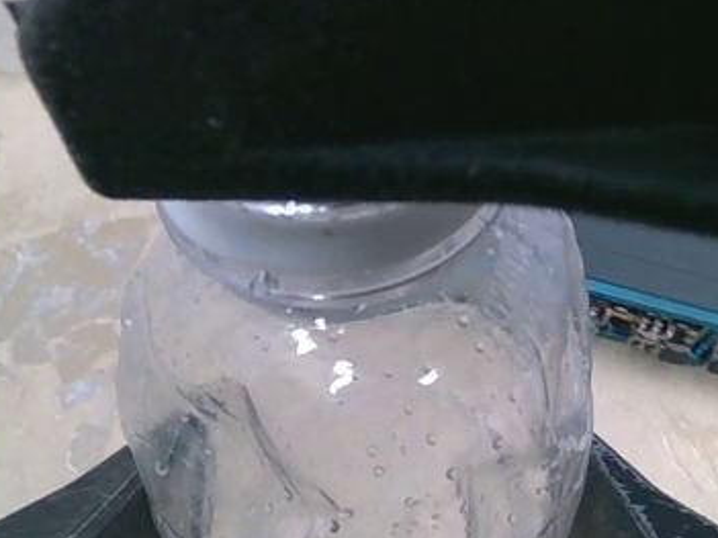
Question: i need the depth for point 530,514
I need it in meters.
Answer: Approximately 0.097 meters.

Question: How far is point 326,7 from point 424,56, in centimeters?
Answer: Around 0.6 centimeters.

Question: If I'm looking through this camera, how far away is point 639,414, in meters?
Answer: It's 0.381 meters away.

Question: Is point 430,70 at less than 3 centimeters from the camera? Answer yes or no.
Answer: no

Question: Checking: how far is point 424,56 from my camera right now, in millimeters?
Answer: It's about 47 millimeters away.

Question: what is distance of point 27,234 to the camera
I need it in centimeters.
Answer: Roughly 39.5 centimeters.

